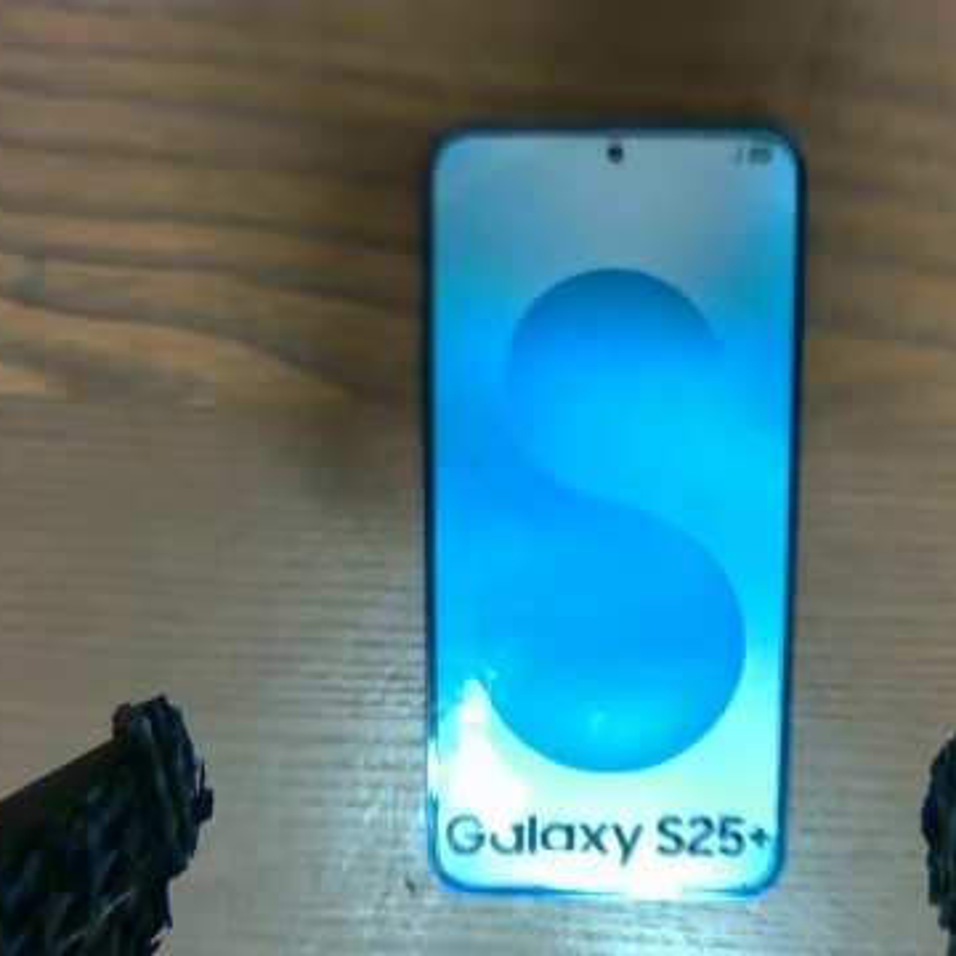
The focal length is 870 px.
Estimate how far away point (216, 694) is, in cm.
18.7
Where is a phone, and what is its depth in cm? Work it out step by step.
Position in the image: (612, 235)
Edge pixels: (602, 893), (617, 131)
Size in pixels = √((617 − 602)² + (893 − 131)²) = 762 px
Actual size ≈ 15.5 cm
Depth = focal length × actual size / size in pixels = 870 × 15.5 / 762 = 17.7 cm
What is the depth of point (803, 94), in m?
0.177
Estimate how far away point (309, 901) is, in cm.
19.1
